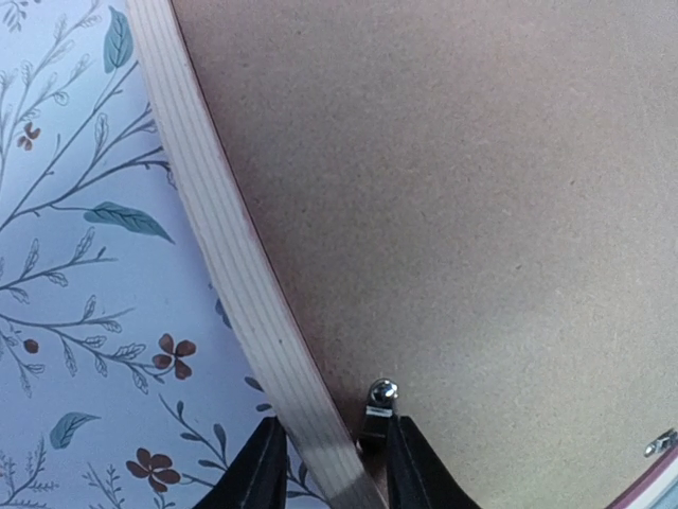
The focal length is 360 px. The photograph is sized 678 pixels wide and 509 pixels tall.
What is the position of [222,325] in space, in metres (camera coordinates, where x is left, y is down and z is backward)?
(0.034, 0.023, -0.104)

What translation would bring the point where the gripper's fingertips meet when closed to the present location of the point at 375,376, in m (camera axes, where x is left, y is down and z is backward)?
(-0.011, -0.014, -0.009)

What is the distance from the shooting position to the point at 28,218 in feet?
0.325

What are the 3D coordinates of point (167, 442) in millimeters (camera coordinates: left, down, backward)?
(56, 65, -101)

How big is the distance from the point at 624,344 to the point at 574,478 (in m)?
0.058

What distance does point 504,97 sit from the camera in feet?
0.359

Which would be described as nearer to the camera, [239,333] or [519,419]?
[239,333]

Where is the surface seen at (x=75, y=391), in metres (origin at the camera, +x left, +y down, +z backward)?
(0.092, 0.050, -0.098)

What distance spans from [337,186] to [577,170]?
0.089 meters

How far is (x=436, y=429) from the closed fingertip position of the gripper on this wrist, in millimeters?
34

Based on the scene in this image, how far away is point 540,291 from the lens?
10.6 cm

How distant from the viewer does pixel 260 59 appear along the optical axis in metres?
0.105

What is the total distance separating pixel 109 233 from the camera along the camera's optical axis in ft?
0.335

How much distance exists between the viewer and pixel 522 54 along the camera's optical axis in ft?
0.365

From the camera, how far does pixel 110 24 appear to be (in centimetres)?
10.4

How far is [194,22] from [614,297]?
0.185 meters

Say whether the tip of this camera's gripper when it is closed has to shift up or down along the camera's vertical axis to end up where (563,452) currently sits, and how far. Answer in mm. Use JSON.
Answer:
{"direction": "down", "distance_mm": 26}

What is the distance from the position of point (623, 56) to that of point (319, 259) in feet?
0.558

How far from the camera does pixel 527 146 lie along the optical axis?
109 millimetres

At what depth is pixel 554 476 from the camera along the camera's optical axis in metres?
0.104

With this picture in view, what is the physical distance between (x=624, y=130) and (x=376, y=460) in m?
0.159

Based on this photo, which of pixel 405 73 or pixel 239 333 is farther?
pixel 405 73

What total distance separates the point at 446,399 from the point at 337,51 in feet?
0.384

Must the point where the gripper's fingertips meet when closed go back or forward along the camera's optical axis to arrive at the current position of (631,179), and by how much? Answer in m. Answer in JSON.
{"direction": "forward", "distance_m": 0.018}
